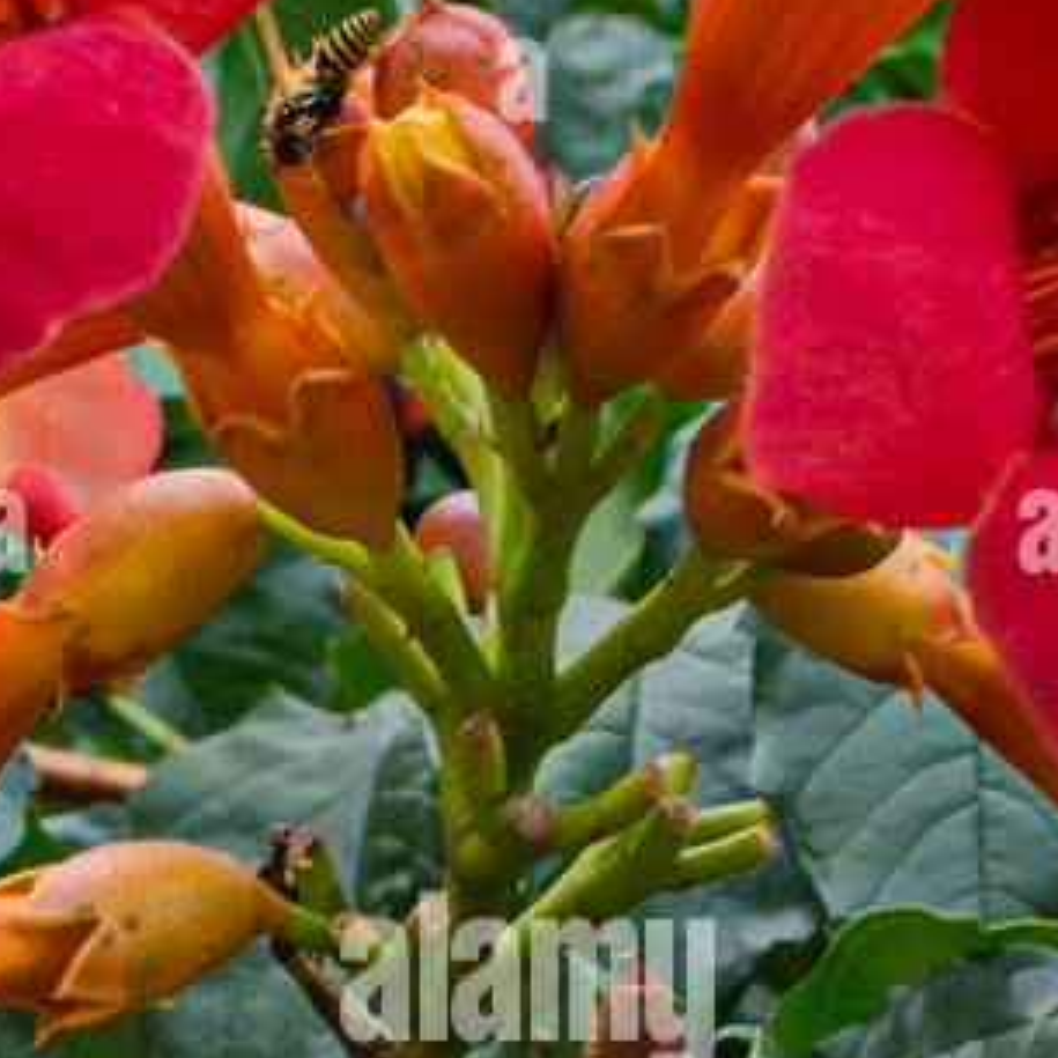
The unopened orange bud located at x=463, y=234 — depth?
Approximately 16.2 inches
